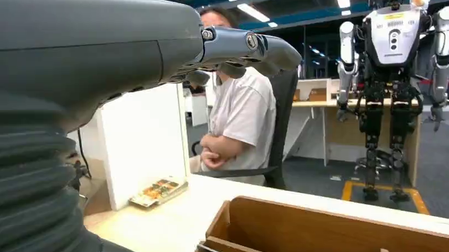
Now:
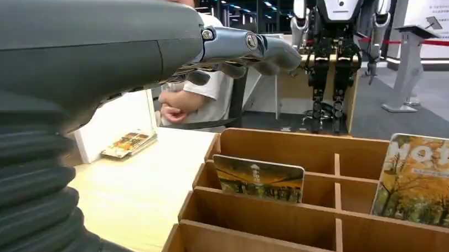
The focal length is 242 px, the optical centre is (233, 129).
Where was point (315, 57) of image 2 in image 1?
[367, 102]
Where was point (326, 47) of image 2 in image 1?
[378, 91]
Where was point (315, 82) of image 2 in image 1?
[368, 128]
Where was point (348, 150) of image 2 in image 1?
[403, 245]
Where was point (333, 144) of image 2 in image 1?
[378, 233]
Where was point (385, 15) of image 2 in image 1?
[448, 56]
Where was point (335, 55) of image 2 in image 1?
[389, 99]
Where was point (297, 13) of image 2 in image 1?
[344, 58]
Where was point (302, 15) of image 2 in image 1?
[349, 60]
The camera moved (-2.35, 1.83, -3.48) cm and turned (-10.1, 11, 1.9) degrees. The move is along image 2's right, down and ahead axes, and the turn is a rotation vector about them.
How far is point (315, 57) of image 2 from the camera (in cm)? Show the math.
Same point in image 1: (367, 102)
Lens distortion: small
Without the rotation = (367, 102) rotated by (10.1, -11, -1.9) degrees = (313, 58)
Parallax in x = 313 - 315 = -2 px, too small to triangulate
Depth ~ 200.5 cm
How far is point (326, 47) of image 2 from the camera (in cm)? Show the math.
Same point in image 1: (378, 91)
Lens distortion: small
Without the rotation = (378, 91) rotated by (10.1, -11, -1.9) degrees = (323, 47)
Parallax in x = 323 - 326 = -3 px, too small to triangulate
Depth ~ 195.5 cm
